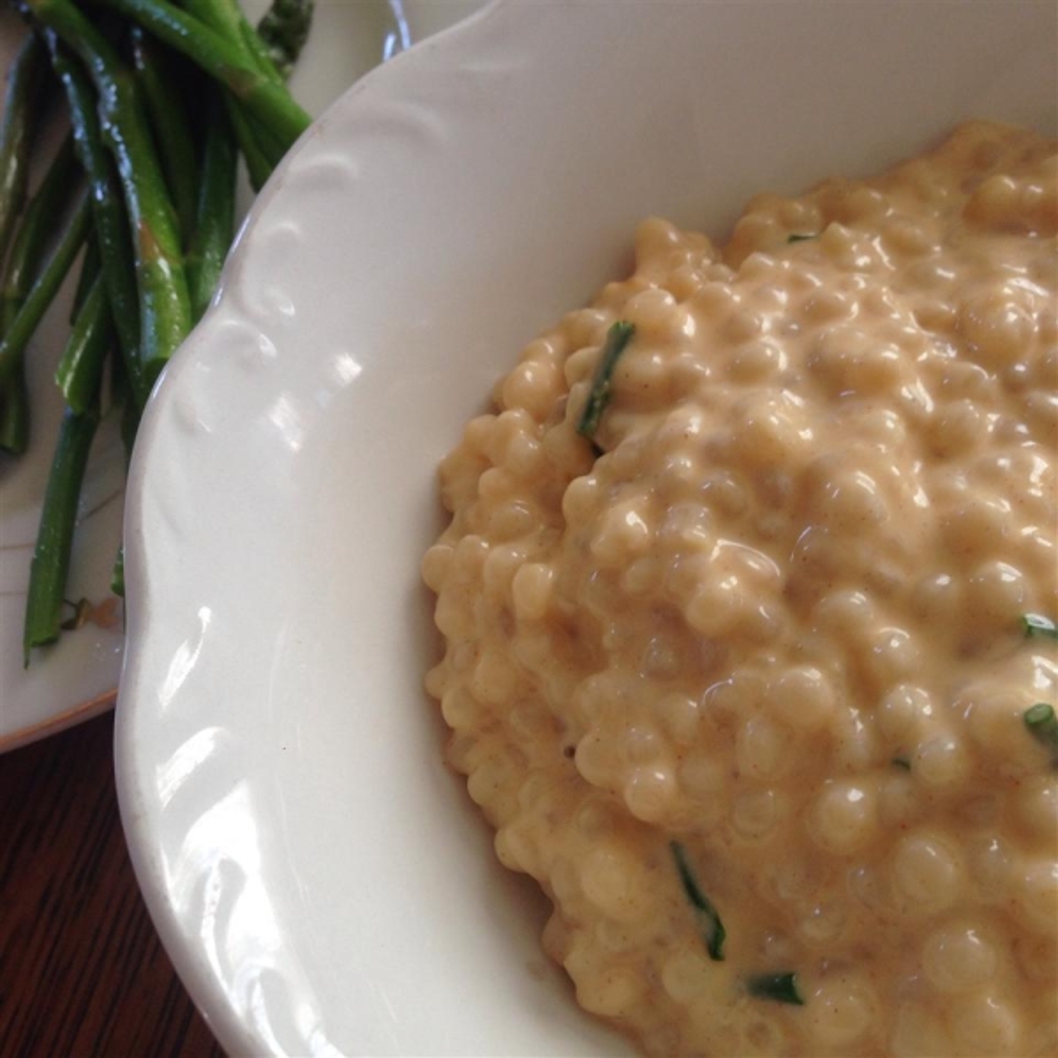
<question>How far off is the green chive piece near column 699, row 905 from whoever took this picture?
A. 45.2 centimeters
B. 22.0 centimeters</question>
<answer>B. 22.0 centimeters</answer>
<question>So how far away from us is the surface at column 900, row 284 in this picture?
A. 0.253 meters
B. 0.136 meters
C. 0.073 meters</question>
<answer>A. 0.253 meters</answer>
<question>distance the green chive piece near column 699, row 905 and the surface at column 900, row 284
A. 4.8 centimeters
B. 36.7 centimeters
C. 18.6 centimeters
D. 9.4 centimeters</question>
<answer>D. 9.4 centimeters</answer>
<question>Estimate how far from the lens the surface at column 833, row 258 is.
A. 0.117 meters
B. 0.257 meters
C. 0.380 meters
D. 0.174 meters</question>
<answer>B. 0.257 meters</answer>
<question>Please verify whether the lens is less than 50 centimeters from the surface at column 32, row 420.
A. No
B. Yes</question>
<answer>B. Yes</answer>
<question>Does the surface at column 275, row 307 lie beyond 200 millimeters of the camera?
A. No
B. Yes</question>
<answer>B. Yes</answer>
